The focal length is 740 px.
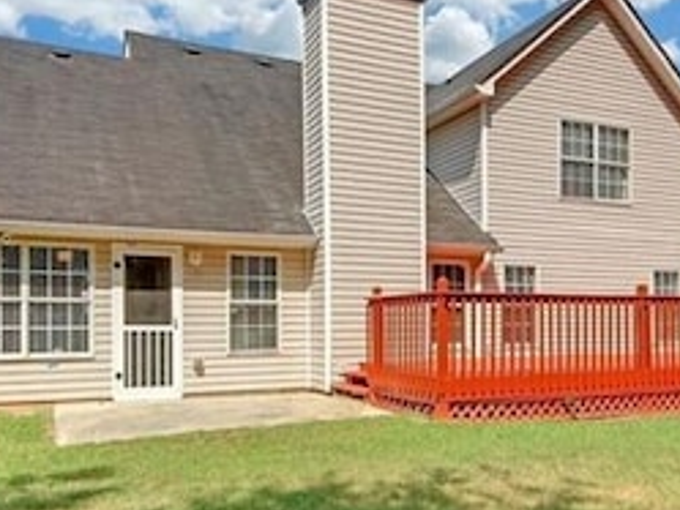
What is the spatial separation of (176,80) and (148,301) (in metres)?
4.98

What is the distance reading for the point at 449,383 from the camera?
8.43 meters

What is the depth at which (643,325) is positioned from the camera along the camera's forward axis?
30.7 feet

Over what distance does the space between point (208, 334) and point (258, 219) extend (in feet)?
6.07

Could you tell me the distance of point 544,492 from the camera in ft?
16.9

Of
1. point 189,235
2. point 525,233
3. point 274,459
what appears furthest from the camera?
point 525,233

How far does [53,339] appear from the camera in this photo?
10259 millimetres

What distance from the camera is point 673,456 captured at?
20.8 feet

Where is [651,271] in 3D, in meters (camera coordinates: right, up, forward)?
(6.06, -0.37, 14.29)

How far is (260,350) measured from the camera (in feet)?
37.1

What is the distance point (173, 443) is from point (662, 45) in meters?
12.0

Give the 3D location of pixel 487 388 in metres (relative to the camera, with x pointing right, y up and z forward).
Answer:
(1.73, -1.59, 8.52)

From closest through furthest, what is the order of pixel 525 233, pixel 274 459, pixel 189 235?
pixel 274 459
pixel 189 235
pixel 525 233

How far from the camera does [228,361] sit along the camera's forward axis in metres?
11.0

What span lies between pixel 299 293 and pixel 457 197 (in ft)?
12.6

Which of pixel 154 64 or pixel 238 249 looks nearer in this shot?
pixel 238 249

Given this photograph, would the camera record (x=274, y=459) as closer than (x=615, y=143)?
Yes

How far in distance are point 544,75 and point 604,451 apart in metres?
8.78

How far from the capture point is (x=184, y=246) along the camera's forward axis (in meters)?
10.9

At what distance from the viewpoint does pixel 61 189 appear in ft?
34.2

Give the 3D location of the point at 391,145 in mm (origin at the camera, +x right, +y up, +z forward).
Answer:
(815, 1623, 11546)

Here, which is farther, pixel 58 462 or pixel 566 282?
pixel 566 282

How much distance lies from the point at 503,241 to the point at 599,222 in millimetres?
2158
